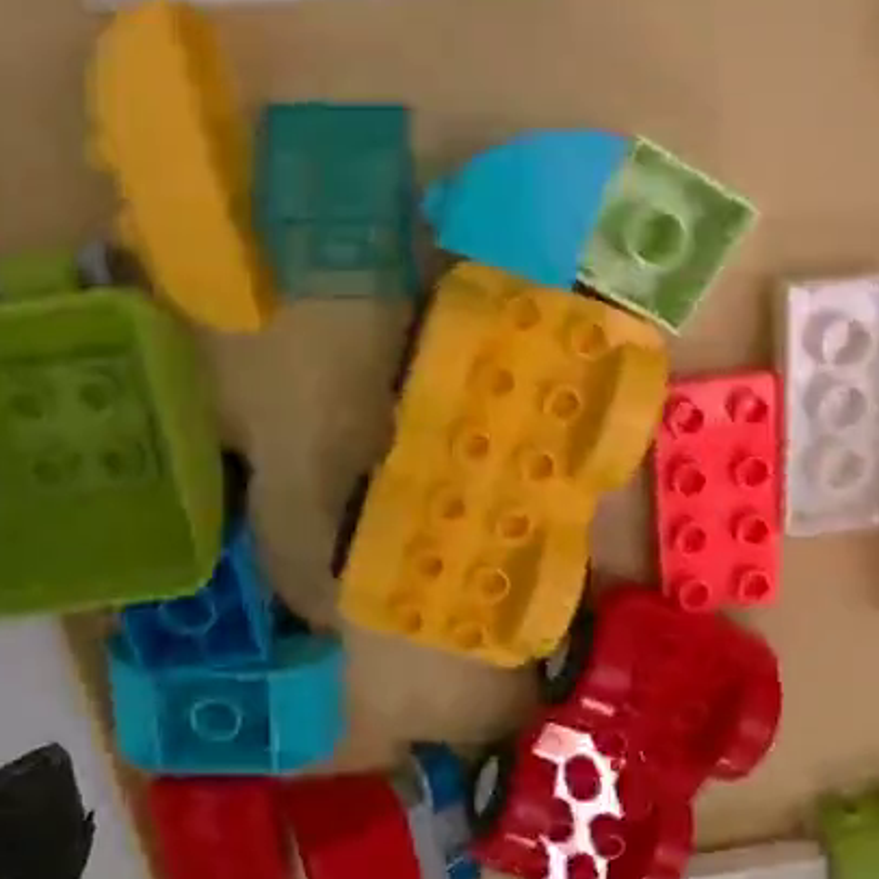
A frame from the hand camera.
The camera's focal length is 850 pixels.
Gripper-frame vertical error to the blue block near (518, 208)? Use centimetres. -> 4.7 centimetres up
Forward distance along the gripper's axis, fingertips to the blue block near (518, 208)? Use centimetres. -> 11.1 centimetres
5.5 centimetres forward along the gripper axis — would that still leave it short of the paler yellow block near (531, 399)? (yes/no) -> yes
